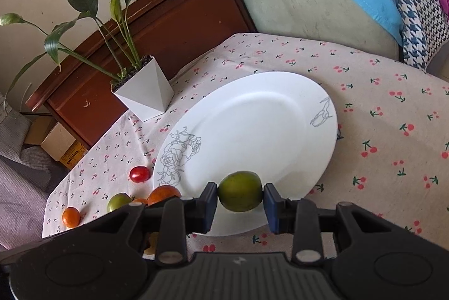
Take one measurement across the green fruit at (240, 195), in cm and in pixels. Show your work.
Actual span ≈ 2.6 cm
Endpoints: (240, 171), (240, 212)
Apparent span = 212 - 171 = 41 px
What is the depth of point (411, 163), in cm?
14.8
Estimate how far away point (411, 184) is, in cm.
13.8
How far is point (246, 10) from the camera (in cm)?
48.0
